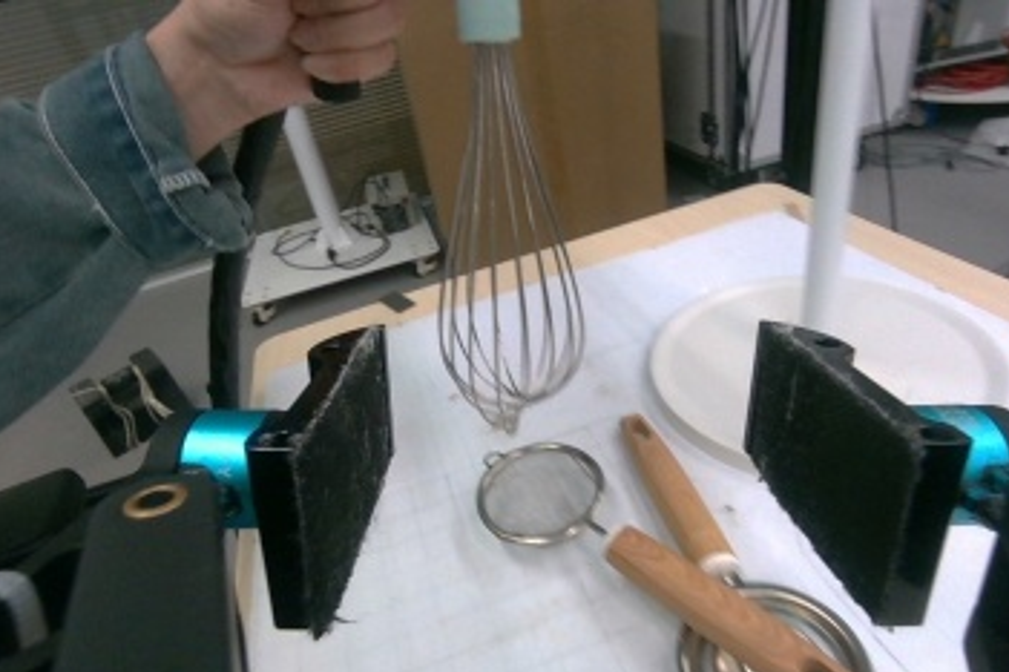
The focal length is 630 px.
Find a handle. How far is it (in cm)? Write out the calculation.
Location: (728, 618)
Endpoints: (716, 645), (747, 599)
Apparent size = √((747 − 716)² + (645 − 599)²) = 55 px
True size ≈ 2.2 cm
Depth = focal length × true size / apparent size = 630 × 2.2 / 55 = 25.2 cm
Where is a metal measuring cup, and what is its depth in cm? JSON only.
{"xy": [803, 613], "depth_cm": 26.3}
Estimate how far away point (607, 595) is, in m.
0.303
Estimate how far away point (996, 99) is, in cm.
212.7
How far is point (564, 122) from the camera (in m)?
1.891
